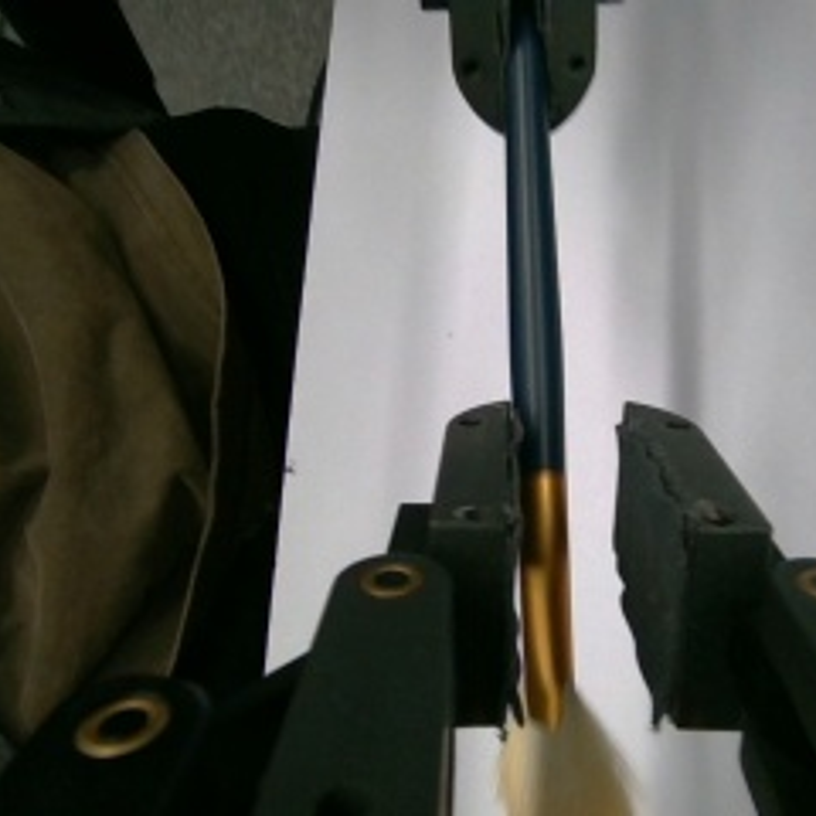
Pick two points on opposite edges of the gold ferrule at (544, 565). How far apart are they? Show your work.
Real size ≈ 2.9 cm
Edges: (541, 473), (551, 725)
Size in pixels = √((551 − 541)² + (725 − 473)²) = 252 px
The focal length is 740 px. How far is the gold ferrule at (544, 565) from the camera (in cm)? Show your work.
Distance from the camera = focal length × real size ÷ size in pixels = 740 × 2.9 ÷ 252 = 8.5 cm
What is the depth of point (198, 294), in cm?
31.9
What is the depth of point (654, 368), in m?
0.201
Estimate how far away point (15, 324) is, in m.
0.282
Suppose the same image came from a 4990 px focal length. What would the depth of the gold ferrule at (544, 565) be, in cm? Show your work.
Distance from the camera = focal length × real size ÷ size in pixels = 4990 × 2.9 ÷ 252 = 57.4 cm
